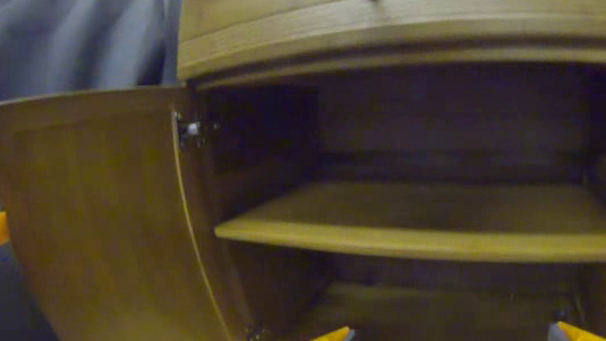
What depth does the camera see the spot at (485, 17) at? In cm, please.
23.5 centimetres.
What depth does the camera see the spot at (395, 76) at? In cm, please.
56.4 centimetres.
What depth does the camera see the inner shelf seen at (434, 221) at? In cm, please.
39.3 centimetres.
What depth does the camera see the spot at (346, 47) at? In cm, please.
30.1 centimetres.
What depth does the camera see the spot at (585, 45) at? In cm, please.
20.2 centimetres.
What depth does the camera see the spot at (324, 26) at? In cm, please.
30.8 centimetres.
